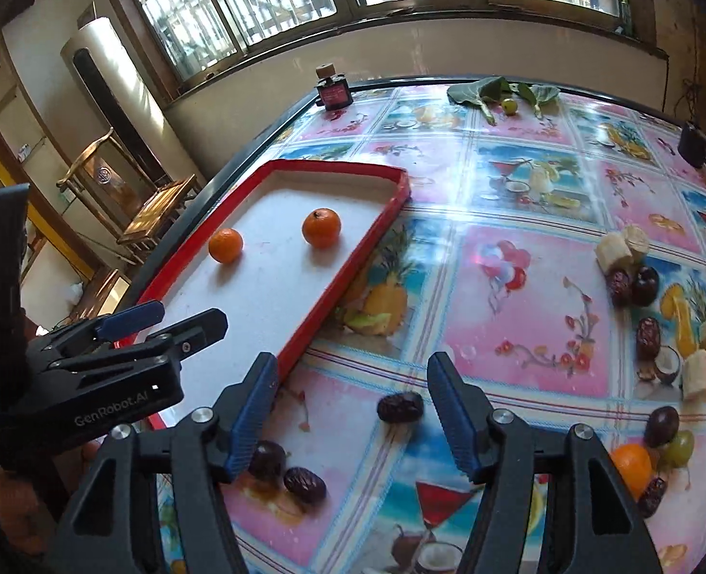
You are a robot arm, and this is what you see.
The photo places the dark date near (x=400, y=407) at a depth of six inches.
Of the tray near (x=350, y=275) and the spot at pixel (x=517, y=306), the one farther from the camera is the tray near (x=350, y=275).
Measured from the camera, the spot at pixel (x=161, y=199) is forty-seven inches away.
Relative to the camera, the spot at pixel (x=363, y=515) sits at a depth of five inches.
